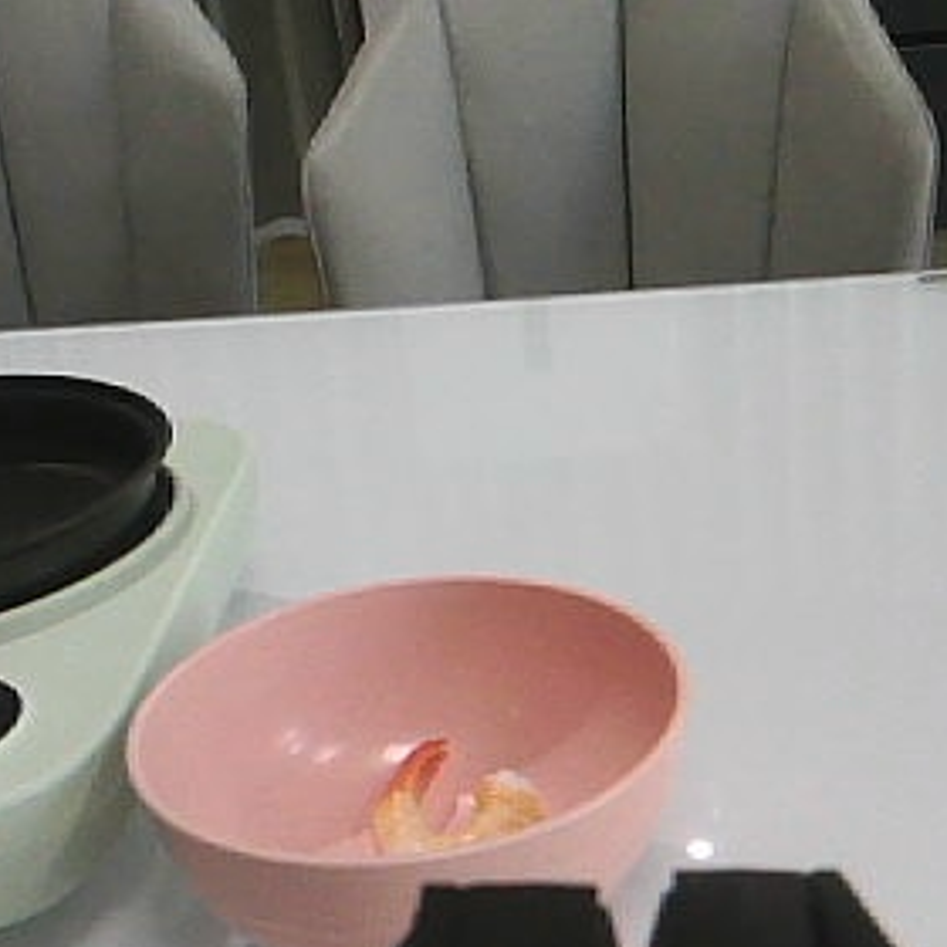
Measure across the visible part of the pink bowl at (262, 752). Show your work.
True span ≈ 12.7 cm
Edges: (170, 847), (677, 668)
Span in pixels = √((677 − 170)² + (847 − 668)²) = 538 px
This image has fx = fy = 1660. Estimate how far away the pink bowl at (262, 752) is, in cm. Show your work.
Depth = focal length × true span / span in pixels = 1660 × 12.7 / 538 = 39.2 cm
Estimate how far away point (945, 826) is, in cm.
43.9
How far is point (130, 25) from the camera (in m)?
1.66
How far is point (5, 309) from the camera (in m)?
1.75
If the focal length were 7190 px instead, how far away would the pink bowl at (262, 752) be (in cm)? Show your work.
Depth = focal length × true span / span in pixels = 7190 × 12.7 / 538 = 169.7 cm
